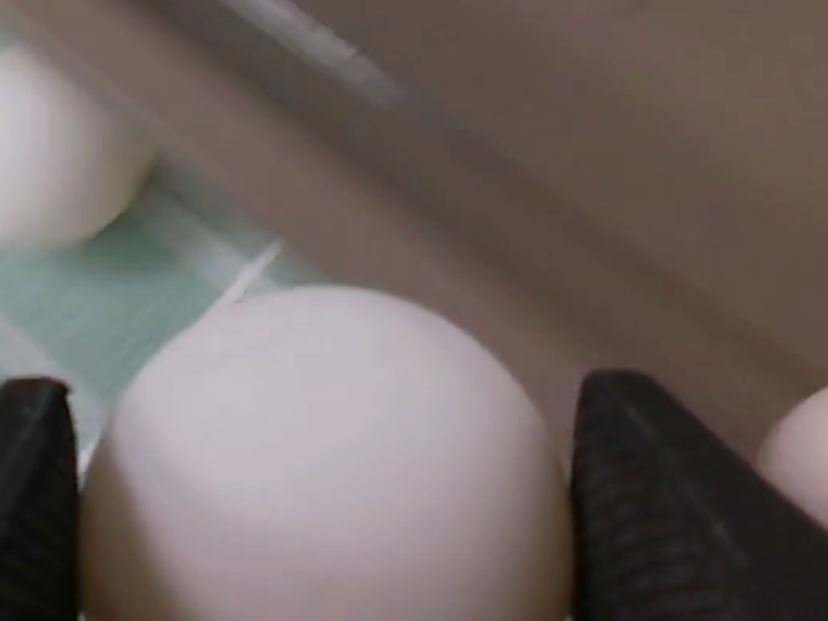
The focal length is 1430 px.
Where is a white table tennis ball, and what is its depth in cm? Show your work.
Position in the image: (325, 496)
Edges: (89, 472), (561, 472)
Apparent size = 561 - 89 = 472 px
Real size ≈ 3.7 cm
Depth = focal length * real size / apparent size = 1430 * 3.7 / 472 = 11.2 cm
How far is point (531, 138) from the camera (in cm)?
29.1
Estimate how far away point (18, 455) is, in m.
0.102
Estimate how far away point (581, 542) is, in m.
0.111
